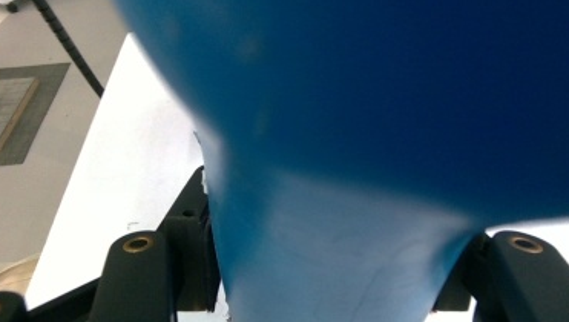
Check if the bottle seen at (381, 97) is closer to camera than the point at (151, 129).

yes

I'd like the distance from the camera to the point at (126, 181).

The point at (126, 181) is at a depth of 26.3 cm.

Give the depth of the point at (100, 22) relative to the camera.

In camera coordinates, the point at (100, 22) has a depth of 151.4 cm.

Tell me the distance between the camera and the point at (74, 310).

The depth of the point at (74, 310) is 6.3 cm.

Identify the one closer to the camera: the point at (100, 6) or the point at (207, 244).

Comparing the point at (100, 6) with the point at (207, 244), the nearer to the camera is the point at (207, 244).

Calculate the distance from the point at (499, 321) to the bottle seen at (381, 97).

A string stretched from the point at (499, 321) to the bottle seen at (381, 97) would measure 5.4 cm.

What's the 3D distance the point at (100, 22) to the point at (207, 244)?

From the point at (100, 22) to the point at (207, 244) it is 178.7 cm.

